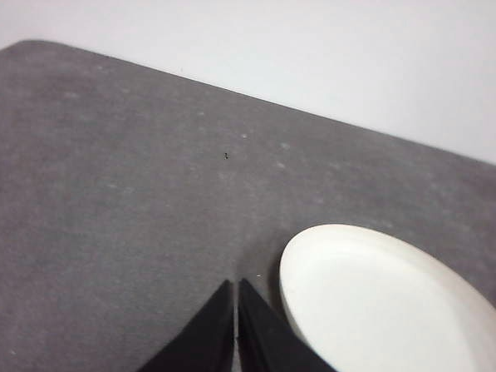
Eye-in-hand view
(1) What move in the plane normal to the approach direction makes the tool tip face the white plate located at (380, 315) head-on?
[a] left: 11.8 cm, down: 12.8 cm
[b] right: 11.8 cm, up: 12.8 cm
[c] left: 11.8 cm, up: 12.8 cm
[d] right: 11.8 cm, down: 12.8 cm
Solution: d
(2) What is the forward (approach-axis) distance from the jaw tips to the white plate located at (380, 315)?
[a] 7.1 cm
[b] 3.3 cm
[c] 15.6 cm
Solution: c
